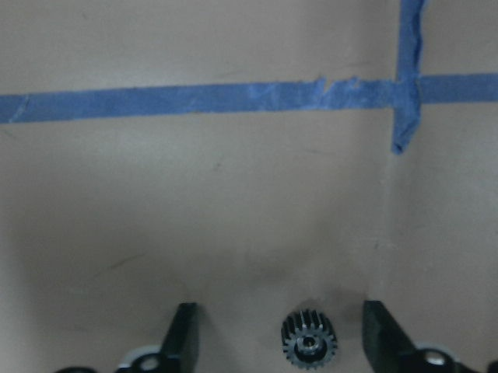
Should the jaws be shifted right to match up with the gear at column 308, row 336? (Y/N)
Y

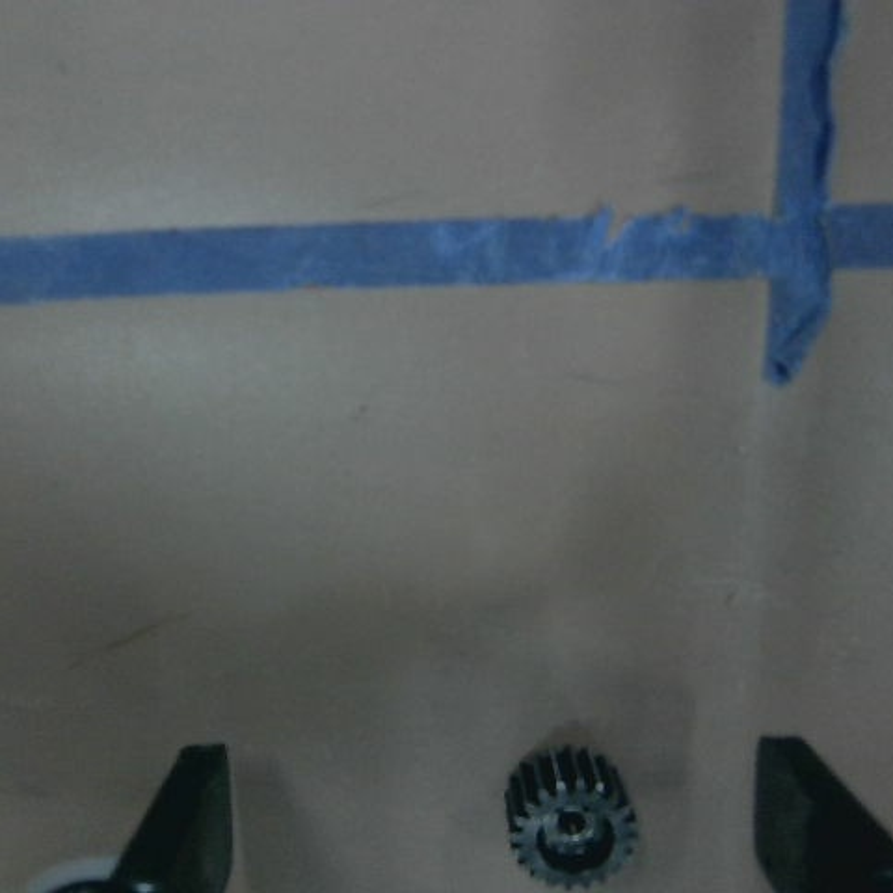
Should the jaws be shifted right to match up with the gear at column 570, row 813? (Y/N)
Y

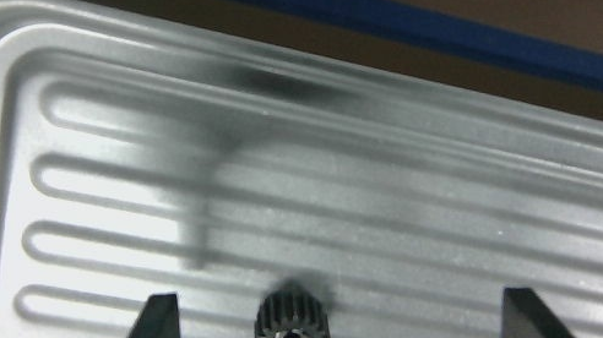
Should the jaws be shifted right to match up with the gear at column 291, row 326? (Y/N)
N

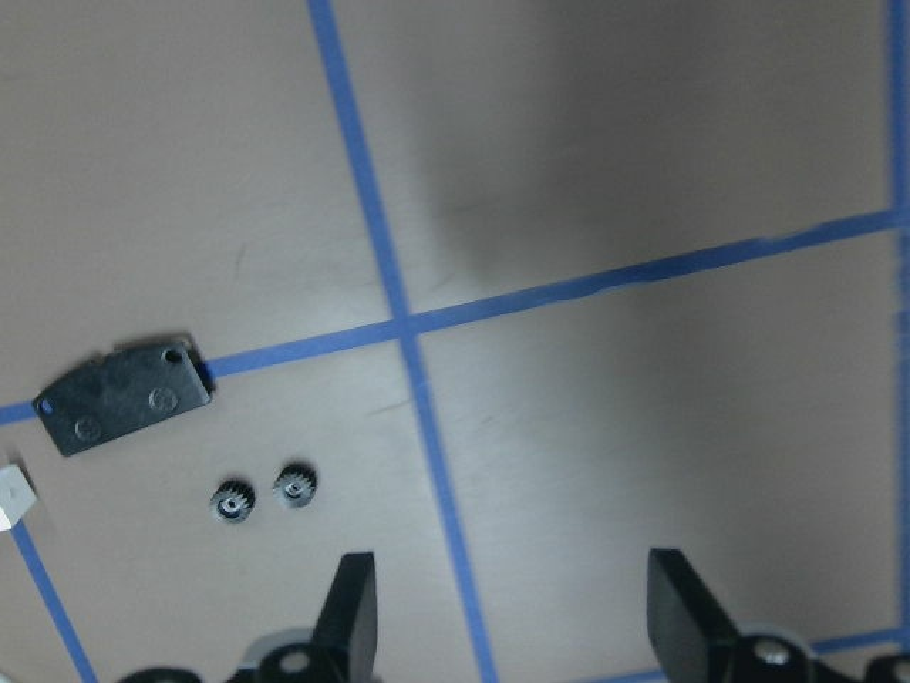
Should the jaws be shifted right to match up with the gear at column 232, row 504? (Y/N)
N

